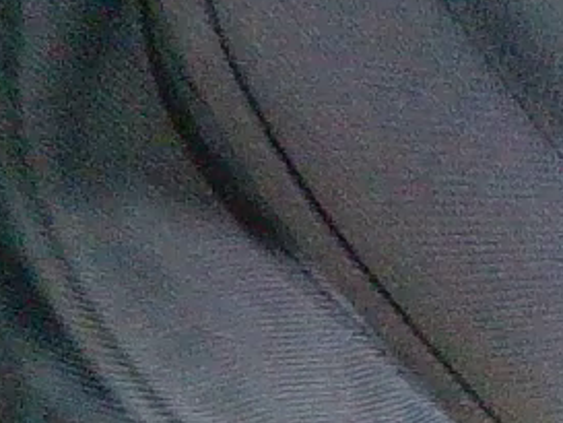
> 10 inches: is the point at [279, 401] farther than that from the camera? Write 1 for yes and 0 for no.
0
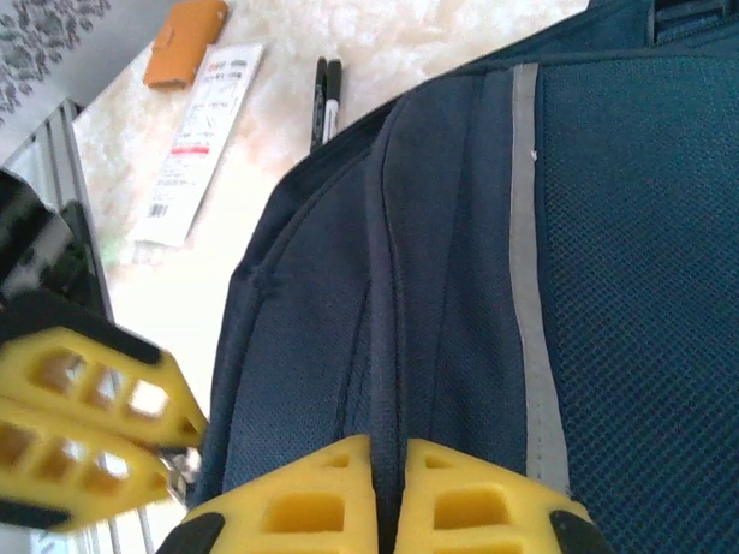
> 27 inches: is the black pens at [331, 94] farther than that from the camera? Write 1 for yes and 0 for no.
0
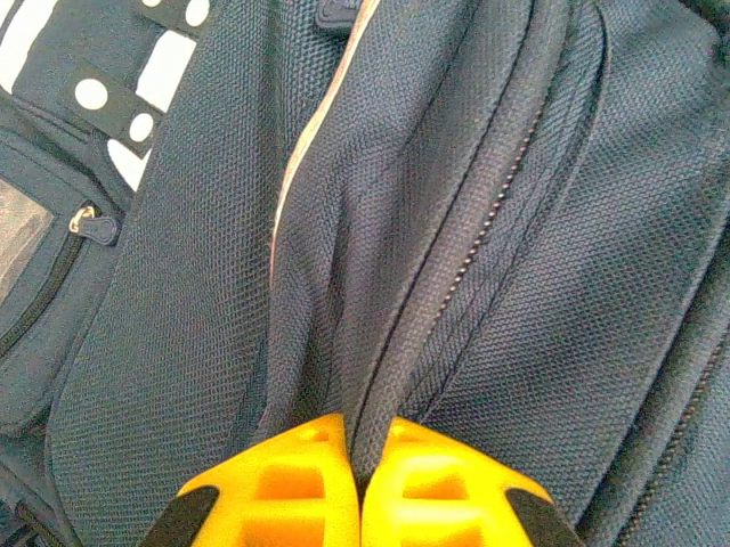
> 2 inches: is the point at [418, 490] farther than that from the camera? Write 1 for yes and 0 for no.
1
